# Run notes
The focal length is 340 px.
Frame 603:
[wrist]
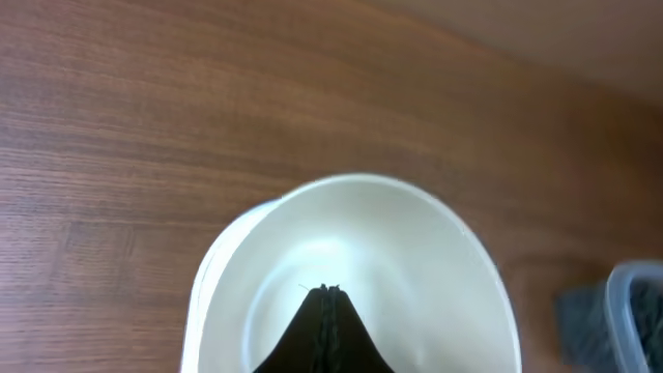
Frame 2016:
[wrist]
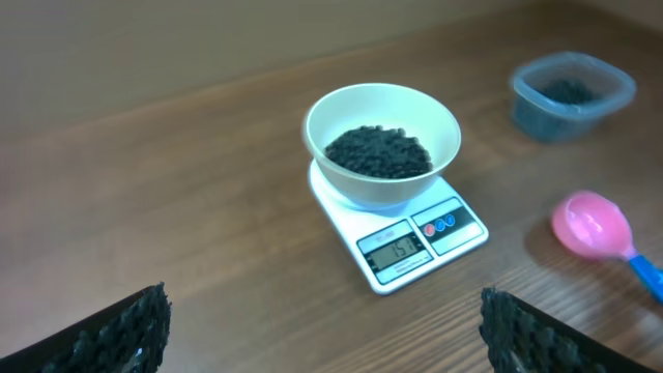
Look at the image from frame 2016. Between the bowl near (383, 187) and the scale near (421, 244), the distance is 9.3 cm.
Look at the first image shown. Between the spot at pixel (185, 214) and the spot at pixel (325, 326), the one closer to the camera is the spot at pixel (325, 326).
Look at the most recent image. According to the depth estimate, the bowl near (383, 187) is 31.5 cm from the camera.
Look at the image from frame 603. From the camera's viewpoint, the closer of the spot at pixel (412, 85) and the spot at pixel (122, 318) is the spot at pixel (122, 318).
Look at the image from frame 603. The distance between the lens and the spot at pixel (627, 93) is 53.4 cm.
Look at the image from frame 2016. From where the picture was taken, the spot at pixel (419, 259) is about 35.5 cm away.
